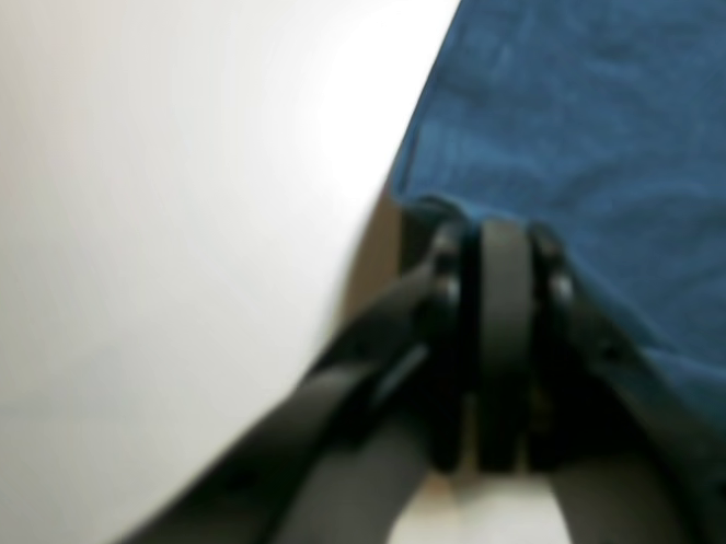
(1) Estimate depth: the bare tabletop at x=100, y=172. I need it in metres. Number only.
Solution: 0.204
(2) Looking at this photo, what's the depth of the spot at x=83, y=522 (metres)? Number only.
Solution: 0.182
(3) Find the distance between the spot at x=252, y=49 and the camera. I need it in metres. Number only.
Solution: 0.218
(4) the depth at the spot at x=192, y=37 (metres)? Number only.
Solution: 0.217
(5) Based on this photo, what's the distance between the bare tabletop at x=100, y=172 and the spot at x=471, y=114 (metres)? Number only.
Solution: 0.123
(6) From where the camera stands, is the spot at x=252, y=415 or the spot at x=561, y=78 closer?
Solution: spot at x=252, y=415
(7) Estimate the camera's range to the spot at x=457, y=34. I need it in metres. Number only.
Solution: 0.226
